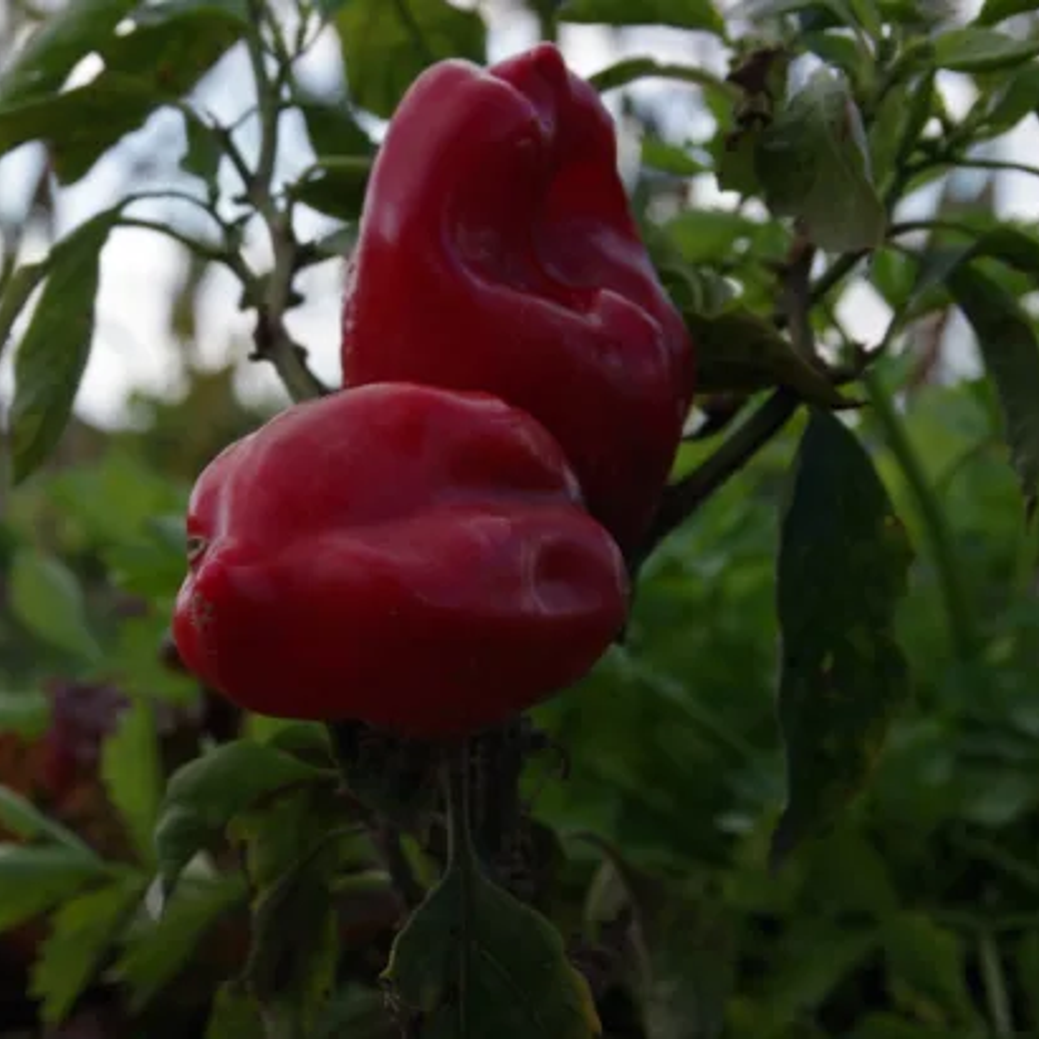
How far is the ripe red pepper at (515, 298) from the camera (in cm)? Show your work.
Edge pixels: (437, 64), (629, 551)
Real span ≈ 13.2 cm
Span in the image = √((629 − 437)² + (551 − 64)²) = 523 px
Focal length ≈ 1760 px
Depth = focal length × real span ÷ span in the image = 1760 × 13.2 ÷ 523 = 44.4 cm
